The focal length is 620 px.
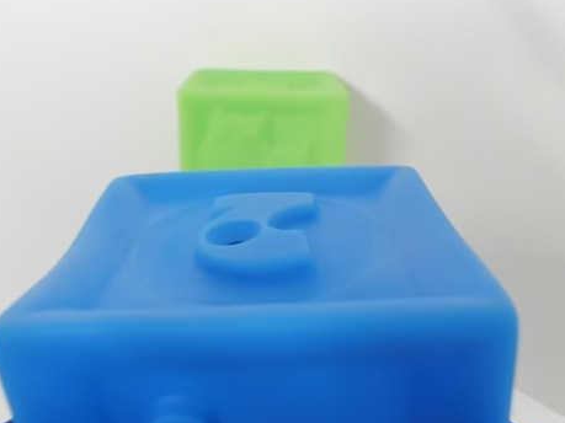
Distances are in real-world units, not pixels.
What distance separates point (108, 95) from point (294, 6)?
79mm

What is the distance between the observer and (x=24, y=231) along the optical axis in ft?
0.84

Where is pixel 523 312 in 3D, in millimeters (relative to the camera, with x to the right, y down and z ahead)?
(103, 43, 272)

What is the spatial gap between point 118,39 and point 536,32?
0.16m

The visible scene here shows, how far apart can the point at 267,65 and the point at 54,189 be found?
0.10m

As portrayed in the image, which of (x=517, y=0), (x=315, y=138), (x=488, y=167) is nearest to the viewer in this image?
(x=315, y=138)

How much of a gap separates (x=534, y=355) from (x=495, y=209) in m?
0.07

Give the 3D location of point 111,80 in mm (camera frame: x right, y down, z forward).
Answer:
(-66, -51, 238)

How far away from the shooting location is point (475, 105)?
0.24 meters

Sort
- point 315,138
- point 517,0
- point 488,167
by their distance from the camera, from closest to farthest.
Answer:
point 315,138 → point 517,0 → point 488,167

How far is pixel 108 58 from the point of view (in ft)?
0.77

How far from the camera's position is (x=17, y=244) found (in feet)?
0.85

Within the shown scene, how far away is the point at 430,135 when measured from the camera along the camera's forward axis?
247 mm

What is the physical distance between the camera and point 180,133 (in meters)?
0.20

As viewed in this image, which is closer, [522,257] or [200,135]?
[200,135]

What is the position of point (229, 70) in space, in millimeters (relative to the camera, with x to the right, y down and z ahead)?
(-20, -53, 233)

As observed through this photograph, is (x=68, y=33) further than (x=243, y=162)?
Yes

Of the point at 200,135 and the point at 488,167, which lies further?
the point at 488,167

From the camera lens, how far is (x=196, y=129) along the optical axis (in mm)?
198

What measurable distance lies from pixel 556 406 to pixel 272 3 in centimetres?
21.6

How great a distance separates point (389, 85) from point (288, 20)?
4.6 centimetres

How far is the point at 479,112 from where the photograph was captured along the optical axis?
0.24 m

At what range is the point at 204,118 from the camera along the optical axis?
19.6 cm
